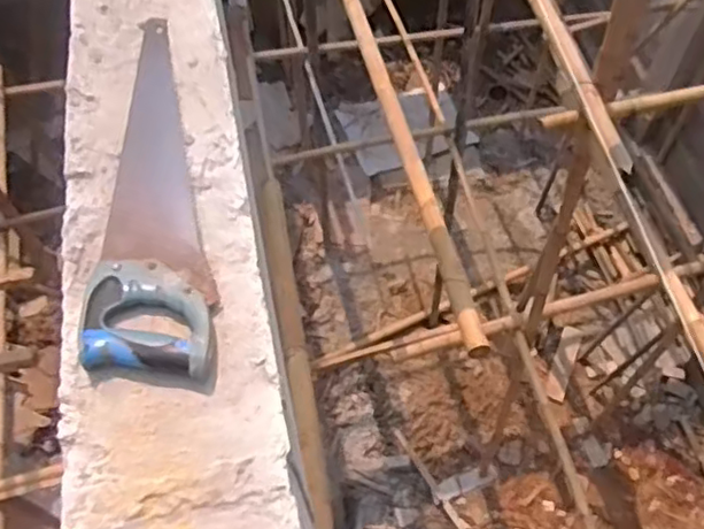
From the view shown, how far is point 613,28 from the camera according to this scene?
2086 mm

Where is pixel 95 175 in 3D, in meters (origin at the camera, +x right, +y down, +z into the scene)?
(-0.296, -0.102, 0.853)

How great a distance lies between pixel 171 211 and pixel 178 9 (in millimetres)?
331

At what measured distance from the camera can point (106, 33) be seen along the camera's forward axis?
3.206ft

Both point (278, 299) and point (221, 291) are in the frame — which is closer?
point (221, 291)

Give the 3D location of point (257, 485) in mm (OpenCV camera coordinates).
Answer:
(-86, 203, 654)

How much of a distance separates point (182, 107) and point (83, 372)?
1.183 ft

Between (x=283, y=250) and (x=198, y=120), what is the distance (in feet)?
3.44

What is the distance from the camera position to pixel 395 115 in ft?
7.86

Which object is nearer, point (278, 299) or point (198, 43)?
point (198, 43)

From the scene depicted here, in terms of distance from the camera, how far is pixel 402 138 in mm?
2305

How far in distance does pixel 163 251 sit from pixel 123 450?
0.694 ft

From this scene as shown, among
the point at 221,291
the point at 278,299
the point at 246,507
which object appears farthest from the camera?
the point at 278,299

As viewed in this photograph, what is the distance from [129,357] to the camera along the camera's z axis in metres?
0.70

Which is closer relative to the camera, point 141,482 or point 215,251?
point 141,482

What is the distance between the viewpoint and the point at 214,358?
28.46 inches

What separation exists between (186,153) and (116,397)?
30.7 cm

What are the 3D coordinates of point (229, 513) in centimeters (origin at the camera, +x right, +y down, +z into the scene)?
(-11.0, 22.4, 64.3)

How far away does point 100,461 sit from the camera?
2.213 ft

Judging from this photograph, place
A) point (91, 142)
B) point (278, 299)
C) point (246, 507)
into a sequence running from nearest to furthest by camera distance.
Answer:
point (246, 507)
point (91, 142)
point (278, 299)

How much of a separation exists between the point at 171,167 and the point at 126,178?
0.170ft

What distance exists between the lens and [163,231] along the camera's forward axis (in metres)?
0.79

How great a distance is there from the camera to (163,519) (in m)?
0.64
